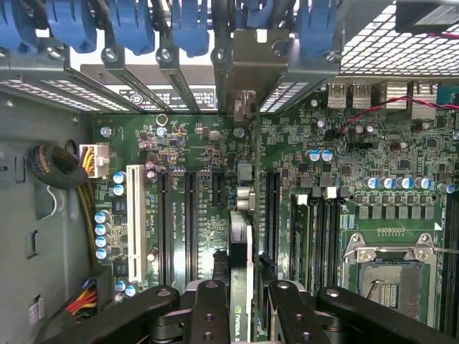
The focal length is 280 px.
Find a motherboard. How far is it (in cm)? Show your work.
Pixel: (341, 200)
Endpoints: (95, 186), (446, 215)
Span in pixels = √((446 - 95)² + (215 - 186)²) = 352 px
Real span ≈ 27.4 cm
Distance from the camera = focal length × real span / span in pixels = 280 × 27.4 / 352 = 21.8 cm
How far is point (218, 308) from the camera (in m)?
0.090
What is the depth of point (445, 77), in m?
0.178
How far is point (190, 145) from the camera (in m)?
0.214
